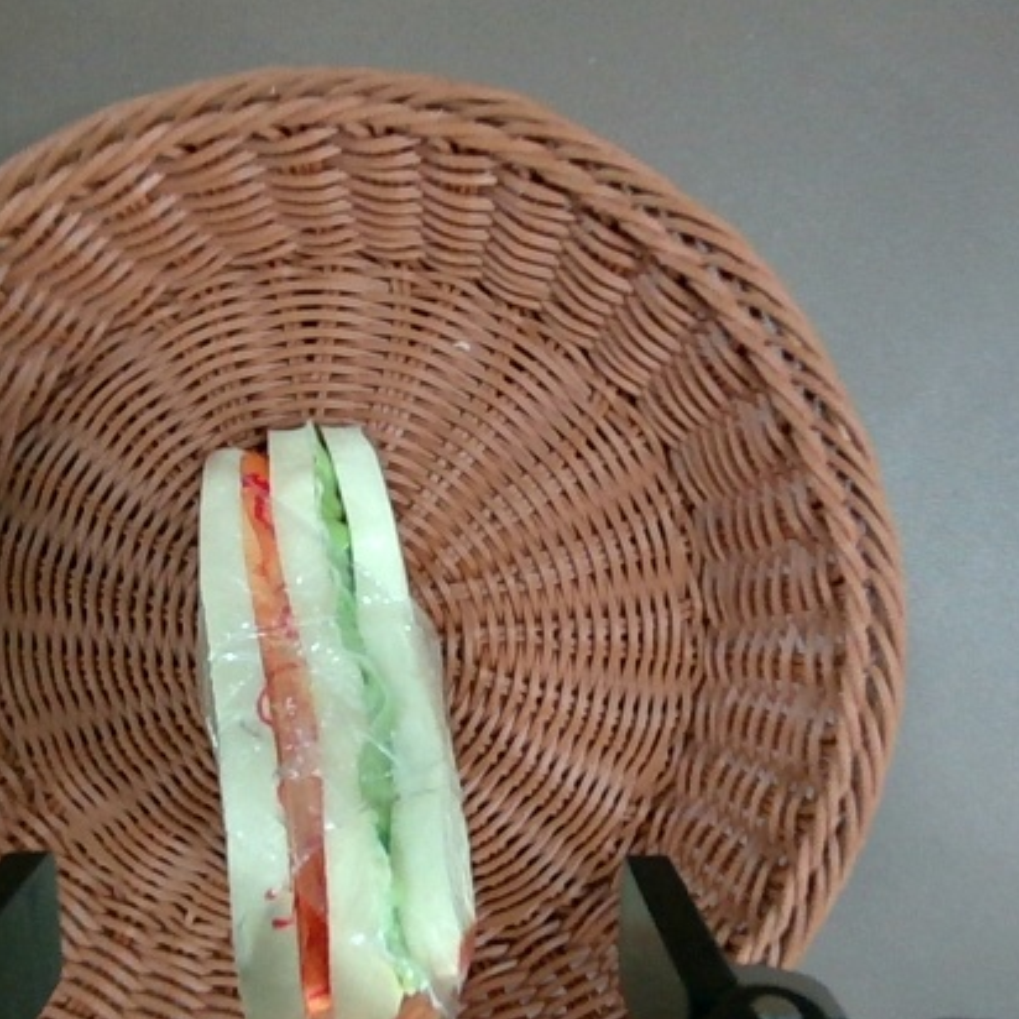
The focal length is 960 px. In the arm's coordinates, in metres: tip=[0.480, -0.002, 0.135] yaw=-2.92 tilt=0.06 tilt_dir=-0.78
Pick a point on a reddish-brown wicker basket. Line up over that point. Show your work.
Reddish-brown wicker basket: at (683, 451)
Going straight down, the gripper lands at: (363, 797)
Offset right in the picture: about 0.084 m
Offset up in the picture: about 0.070 m
Picture right, in the arm's axes = (cos(yaw), sin(yaw)) = (cos(-2.92), sin(-2.92)) = (-0.976, -0.220)
Picture up, in the arm's axes = (-sin(yaw), cos(yaw)) = (0.220, -0.976)
Move = offset right * picture right + offset up * picture up = 0.084 * (-0.976, -0.220) + 0.070 * (0.220, -0.976) = (-0.067, -0.087) m
New position = tip + move = (0.480, -0.002) + (-0.067, -0.087) = (0.413, -0.089) m
Distance to move = sqrt((-0.067)^2 + (-0.087)^2) = 0.110 m
Lined up before the move (within 0.02 m)? 0.110 >= 0.02, so no
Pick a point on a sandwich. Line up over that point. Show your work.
Sandwich: at (330, 758)
Going straight down, the gripper lands at: (363, 797)
Offset right in the picture: about -0.007 m
Offset up in the picture: about 0.007 m
Picture right, in the arm's axes = (cos(yaw), sin(yaw)) = (cos(-2.92), sin(-2.92)) = (-0.976, -0.220)
Picture up, in the arm's axes = (-sin(yaw), cos(yaw)) = (0.220, -0.976)
Move = offset right * picture right + offset up * picture up = -0.007 * (-0.976, -0.220) + 0.007 * (0.220, -0.976) = (0.008, -0.005) m
New position = tip + move = (0.480, -0.002) + (0.008, -0.005) = (0.488, -0.007) m
Distance to move = sqrt(0.008^2 + (-0.005)^2) = 0.009 m
Lined up before the move (within 0.02 m)? 0.009 < 0.02, so yes
